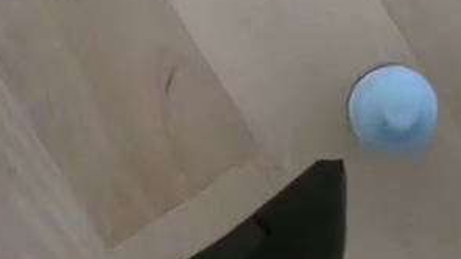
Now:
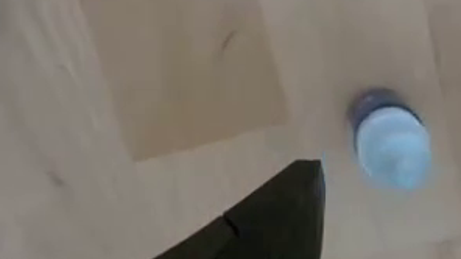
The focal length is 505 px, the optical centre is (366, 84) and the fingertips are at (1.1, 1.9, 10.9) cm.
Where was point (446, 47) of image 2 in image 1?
[407, 15]
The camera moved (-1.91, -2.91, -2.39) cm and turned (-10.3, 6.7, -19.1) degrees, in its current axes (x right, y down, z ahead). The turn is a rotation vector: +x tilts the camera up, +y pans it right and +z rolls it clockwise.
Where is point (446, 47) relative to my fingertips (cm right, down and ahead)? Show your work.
Same point in image 1: (407, 15)
Lens distortion: small
Corrected for the turn = (407, 15) rotated by (10.3, -6.7, 19.1) degrees = (386, -70)
Disparity in y = -70 - 47 = -117 px
Pixels from centre = -70 - 84 = -154 px
Depth = (focal length * move down - pixels from centre * move ahead) / disparity = (505 * (-2.91) - (-154) * (-2.39)) / (-117) = (-1469.55 - 368.06) / (-117) = -1837.61 / (-117) = 15.7 cm
Right of the camera = (x - centre x) * depth / focal length = (446 - 366) * 15.7 / 505 = 2.5 cm
Down from the camera = (y - centre y) * depth / focal length = (47 - 84) * 15.7 / 505 = -1.2 cm
Offset = (right, down, depth) - fingertips = (2.5, -1.2, 15.7) - (1.1, 1.9, 10.9) = (1.4, -3.1, 4.8) cm
Between the fingers? no
